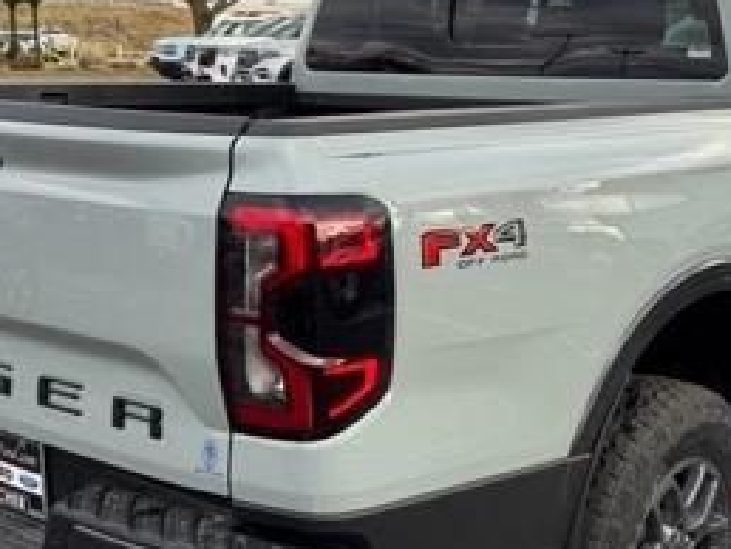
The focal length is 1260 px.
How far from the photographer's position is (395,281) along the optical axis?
209 cm

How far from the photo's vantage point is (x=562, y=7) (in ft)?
11.9

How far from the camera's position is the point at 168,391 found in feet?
7.27

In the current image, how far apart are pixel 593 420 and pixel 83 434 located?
993 millimetres

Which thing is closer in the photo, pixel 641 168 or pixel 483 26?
pixel 641 168

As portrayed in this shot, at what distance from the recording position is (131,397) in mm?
2279

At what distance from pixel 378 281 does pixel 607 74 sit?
165cm

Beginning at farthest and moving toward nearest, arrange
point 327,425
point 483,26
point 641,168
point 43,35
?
1. point 43,35
2. point 483,26
3. point 641,168
4. point 327,425

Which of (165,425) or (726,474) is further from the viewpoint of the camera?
(726,474)

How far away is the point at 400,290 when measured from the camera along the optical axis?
2.09 m

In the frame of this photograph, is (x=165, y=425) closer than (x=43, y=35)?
Yes

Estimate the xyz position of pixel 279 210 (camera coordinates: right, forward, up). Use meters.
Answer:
(-0.14, 2.02, 0.10)

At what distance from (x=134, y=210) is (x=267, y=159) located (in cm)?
28

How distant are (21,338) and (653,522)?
1441 millimetres

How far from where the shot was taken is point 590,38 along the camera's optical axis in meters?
3.55

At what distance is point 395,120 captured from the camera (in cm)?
225

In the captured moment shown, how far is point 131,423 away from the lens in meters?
2.28

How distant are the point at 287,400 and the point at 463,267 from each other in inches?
15.4

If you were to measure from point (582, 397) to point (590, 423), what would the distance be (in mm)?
64

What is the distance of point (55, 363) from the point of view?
2.43m

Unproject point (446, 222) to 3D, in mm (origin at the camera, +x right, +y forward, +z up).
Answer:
(139, 2170, 89)

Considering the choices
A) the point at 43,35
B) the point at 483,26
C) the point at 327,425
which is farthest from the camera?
the point at 43,35

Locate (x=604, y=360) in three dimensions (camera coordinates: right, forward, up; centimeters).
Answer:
(48, 252, -17)
